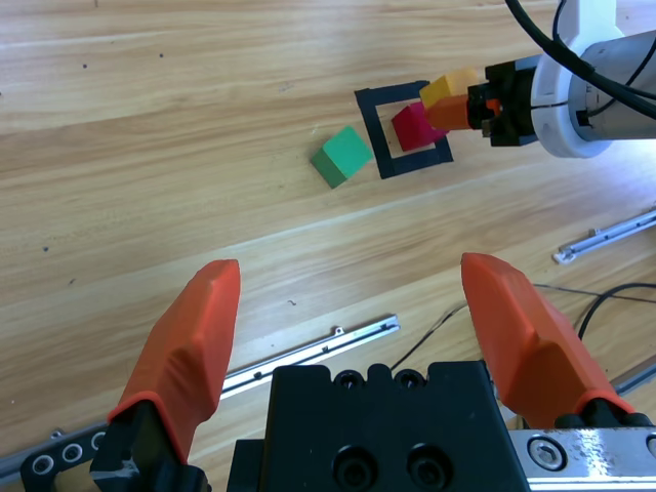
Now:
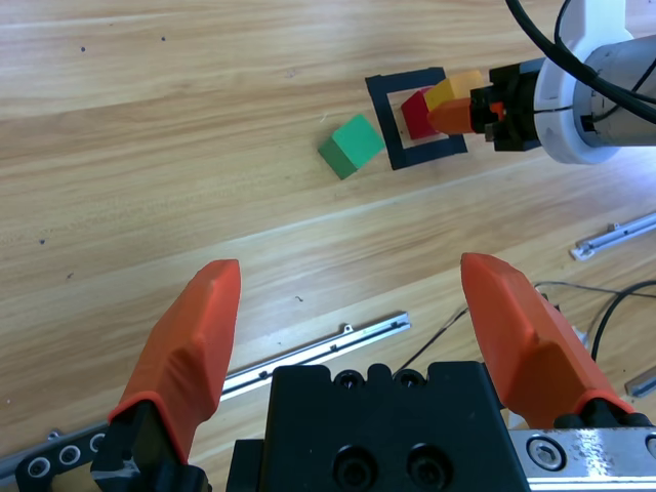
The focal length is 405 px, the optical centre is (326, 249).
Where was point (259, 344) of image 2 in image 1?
[254, 346]
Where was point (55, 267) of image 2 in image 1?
[58, 273]
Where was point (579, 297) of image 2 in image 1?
[562, 300]
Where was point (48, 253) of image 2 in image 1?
[51, 260]
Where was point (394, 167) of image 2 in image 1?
[382, 176]
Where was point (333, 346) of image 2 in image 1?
[325, 348]
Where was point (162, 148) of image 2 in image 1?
[160, 159]
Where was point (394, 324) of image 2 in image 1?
[383, 326]
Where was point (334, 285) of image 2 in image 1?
[326, 289]
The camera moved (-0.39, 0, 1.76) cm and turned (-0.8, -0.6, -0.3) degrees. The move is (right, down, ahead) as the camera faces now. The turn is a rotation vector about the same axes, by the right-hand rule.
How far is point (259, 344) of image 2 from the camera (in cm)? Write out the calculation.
In image 1: (254, 346)
Lens distortion: small
Without the rotation = (254, 346) rotated by (0.8, 0.6, 0.3) degrees = (258, 340)
Disparity in y = 340 - 344 = -4 px, too small to triangulate
Depth by eye ~ 36.5 cm
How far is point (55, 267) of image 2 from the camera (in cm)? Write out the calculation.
In image 1: (58, 273)
Lens distortion: small
Without the rotation = (58, 273) rotated by (0.8, 0.6, 0.3) degrees = (64, 266)
Disparity in x = 64 - 55 = 9 px, too small to triangulate
Depth by eye ~ 32.0 cm
